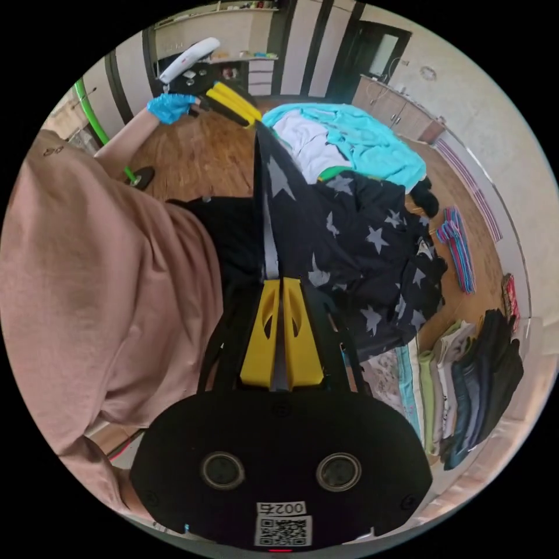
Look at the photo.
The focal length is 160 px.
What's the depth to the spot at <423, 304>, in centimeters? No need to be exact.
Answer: 40 centimeters
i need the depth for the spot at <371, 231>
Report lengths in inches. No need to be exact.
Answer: 17 inches
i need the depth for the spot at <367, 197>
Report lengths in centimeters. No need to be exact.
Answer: 42 centimeters
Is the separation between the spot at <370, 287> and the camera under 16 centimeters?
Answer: no
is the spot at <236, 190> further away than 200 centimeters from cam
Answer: no
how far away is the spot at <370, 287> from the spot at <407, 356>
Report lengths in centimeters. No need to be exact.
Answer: 29 centimeters
